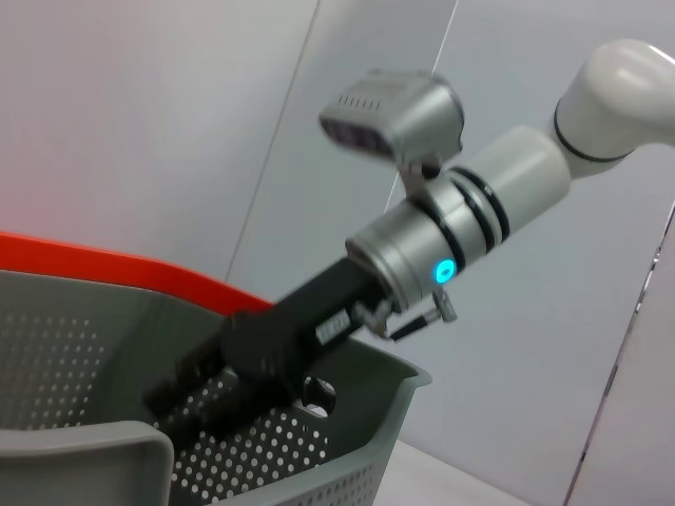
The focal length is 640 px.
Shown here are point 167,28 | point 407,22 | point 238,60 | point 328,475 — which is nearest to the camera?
point 328,475

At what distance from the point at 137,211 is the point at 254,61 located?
0.182m

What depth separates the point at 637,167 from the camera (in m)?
0.852

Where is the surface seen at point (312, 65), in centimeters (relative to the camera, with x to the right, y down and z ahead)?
(-1.9, -20.5, 68.8)

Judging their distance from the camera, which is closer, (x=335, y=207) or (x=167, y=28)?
(x=167, y=28)

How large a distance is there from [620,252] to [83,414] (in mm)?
687

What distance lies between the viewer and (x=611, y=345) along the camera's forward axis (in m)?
0.854

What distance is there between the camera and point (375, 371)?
1.465ft

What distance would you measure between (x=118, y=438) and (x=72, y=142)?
1.140 feet

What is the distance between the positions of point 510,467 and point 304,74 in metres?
0.599

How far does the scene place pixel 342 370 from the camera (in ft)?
1.512

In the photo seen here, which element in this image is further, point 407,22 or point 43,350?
point 407,22

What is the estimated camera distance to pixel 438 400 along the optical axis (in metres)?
0.946

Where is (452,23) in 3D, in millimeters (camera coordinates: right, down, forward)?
(182, -350, 968)

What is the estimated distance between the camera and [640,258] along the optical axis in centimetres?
84.5

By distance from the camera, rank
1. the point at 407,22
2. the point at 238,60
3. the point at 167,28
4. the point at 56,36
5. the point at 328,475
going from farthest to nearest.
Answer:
1. the point at 407,22
2. the point at 238,60
3. the point at 167,28
4. the point at 56,36
5. the point at 328,475

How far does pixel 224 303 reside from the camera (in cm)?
51.5

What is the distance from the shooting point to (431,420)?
3.110ft

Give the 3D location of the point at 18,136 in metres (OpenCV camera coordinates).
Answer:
(-0.205, -0.079, 0.425)

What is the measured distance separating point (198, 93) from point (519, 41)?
21.88 inches

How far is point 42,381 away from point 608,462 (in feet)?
2.325

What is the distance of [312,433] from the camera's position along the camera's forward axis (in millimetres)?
469
